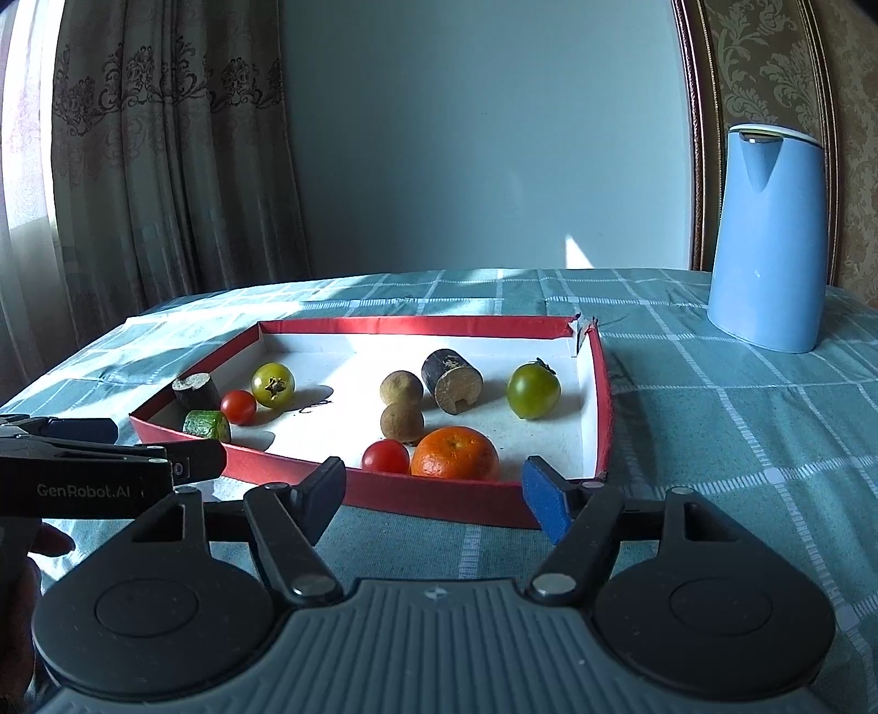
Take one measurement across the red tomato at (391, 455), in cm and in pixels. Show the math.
Real size ≈ 2.3 cm
Endpoints: (363, 454), (409, 457)
Size in the image = √((409 − 363)² + (457 − 454)²) = 46 px
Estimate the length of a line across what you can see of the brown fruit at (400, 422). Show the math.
Real size ≈ 2.7 cm
Endpoints: (380, 422), (424, 422)
Size in the image = 424 − 380 = 44 px
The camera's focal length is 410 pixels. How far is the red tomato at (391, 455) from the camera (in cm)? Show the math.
Depth = focal length × real size ÷ size in the image = 410 × 2.3 ÷ 46 = 20.5 cm
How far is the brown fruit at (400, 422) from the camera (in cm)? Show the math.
Depth = focal length × real size ÷ size in the image = 410 × 2.7 ÷ 44 = 25.2 cm
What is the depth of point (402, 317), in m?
0.359
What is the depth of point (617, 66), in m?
0.739
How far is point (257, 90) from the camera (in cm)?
105.4
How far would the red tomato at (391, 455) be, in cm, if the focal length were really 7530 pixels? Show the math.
Depth = focal length × real size ÷ size in the image = 7530 × 2.3 ÷ 46 = 376.5 cm
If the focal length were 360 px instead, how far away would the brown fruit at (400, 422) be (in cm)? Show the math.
Depth = focal length × real size ÷ size in the image = 360 × 2.7 ÷ 44 = 22.1 cm
